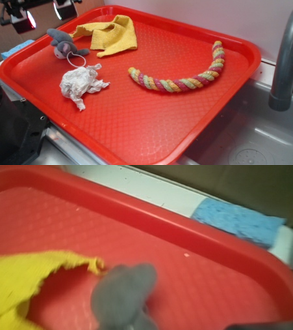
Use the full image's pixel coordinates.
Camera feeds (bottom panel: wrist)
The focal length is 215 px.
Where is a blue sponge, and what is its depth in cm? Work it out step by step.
Location: (239, 221)
Opposite edges: (200, 204), (275, 233)
Span in the image = √((275 - 200)² + (233 - 204)²) = 80 px
Actual span ≈ 6.3 cm
Depth = focal length · actual span / span in the image = 215 · 6.3 / 80 = 16.9 cm
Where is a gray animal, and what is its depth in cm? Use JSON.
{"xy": [120, 323], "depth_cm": 11.7}
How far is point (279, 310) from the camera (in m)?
0.15
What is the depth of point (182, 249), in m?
0.17
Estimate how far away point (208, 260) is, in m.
0.17
